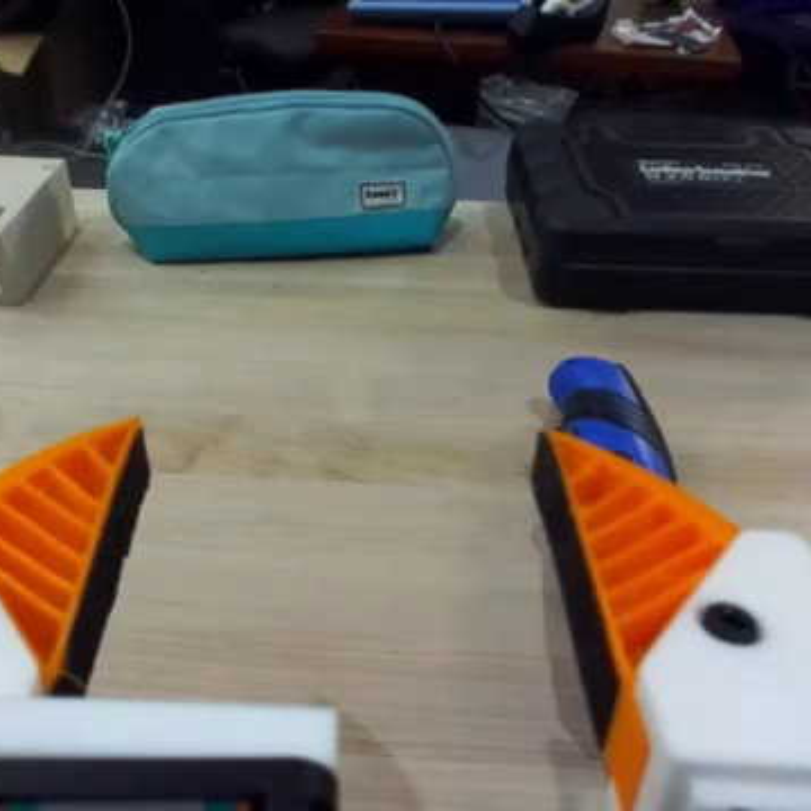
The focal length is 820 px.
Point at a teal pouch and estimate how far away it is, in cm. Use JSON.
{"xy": [282, 172], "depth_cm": 54.5}
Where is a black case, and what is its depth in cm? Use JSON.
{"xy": [713, 215], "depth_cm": 48.9}
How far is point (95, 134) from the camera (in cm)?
294.5
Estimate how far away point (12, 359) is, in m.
0.479
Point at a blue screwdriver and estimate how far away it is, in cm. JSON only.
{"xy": [611, 415], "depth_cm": 38.5}
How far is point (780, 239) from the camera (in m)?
0.486
